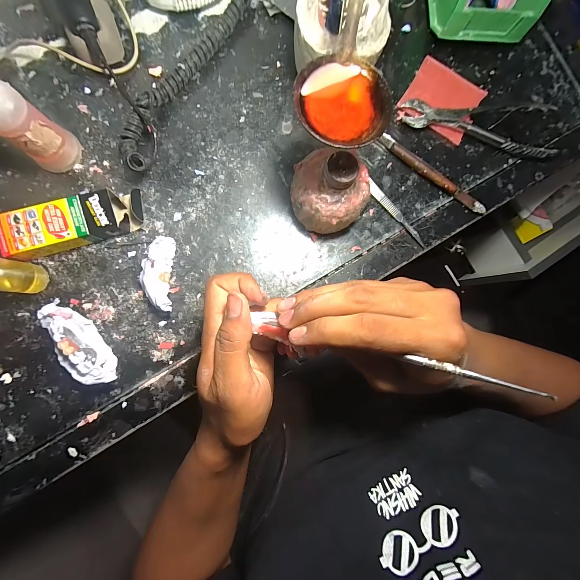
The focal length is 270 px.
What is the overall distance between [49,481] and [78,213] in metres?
0.255

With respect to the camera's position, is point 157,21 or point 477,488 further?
point 157,21

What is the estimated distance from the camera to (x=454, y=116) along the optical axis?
0.303 metres

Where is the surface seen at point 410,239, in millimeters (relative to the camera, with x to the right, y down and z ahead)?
(137, -58, 303)

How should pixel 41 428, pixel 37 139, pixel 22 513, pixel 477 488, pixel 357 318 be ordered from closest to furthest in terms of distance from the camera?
pixel 357 318 → pixel 477 488 → pixel 37 139 → pixel 41 428 → pixel 22 513

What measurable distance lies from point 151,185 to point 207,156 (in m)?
0.066

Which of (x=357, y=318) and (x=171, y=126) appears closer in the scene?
(x=357, y=318)

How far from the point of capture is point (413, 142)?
0.310 metres

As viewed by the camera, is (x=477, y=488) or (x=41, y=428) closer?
(x=477, y=488)

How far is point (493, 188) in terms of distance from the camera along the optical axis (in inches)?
12.60

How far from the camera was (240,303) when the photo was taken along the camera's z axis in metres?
0.179

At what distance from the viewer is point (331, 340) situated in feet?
0.511

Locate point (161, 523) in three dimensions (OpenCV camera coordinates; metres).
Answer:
(-0.120, 0.218, 0.248)

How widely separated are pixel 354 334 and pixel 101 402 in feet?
0.861

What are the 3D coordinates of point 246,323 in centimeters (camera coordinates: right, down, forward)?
(-2.9, 2.3, 18.0)

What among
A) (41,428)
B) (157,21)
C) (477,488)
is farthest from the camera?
(157,21)

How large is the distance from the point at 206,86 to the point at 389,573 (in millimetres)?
464

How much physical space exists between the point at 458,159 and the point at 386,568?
1.301 feet

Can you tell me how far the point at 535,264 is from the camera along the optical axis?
51.3 cm

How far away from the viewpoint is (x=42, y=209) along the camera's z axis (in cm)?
24.3

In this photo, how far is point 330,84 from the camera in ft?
0.655

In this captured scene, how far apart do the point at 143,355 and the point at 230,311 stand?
14.7 cm

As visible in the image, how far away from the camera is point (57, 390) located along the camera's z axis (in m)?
0.258
